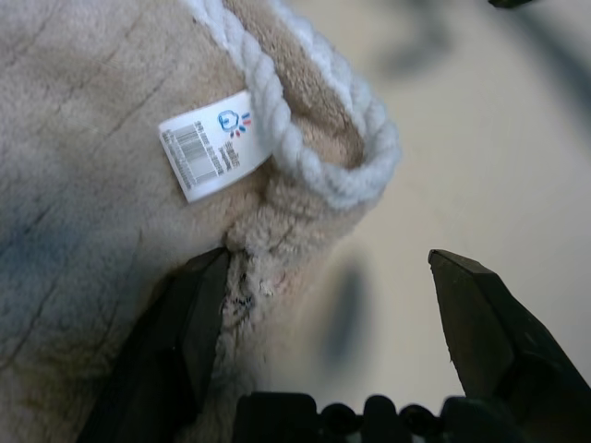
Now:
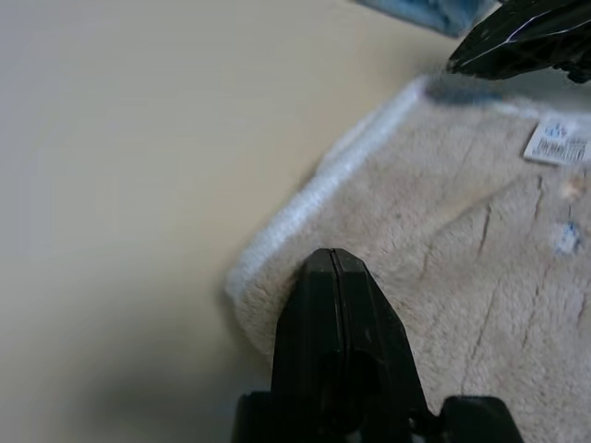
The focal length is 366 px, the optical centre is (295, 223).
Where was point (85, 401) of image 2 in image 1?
out of view
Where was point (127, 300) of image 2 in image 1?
out of view
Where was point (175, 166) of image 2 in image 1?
out of view
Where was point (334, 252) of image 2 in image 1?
out of view
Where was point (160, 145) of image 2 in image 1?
out of view
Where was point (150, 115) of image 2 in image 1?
out of view
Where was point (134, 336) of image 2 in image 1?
out of view
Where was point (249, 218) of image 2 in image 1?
out of view
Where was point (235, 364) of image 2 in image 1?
out of view
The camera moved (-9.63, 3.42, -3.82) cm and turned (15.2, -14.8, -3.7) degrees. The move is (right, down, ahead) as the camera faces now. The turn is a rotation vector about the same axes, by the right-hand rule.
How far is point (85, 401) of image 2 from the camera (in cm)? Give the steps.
Same point in image 1: out of view, so can't triangulate
Estimated depth ≈ 12.5 cm
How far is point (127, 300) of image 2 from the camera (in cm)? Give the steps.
Same point in image 1: out of view, so can't triangulate
Estimated depth ≈ 14.7 cm
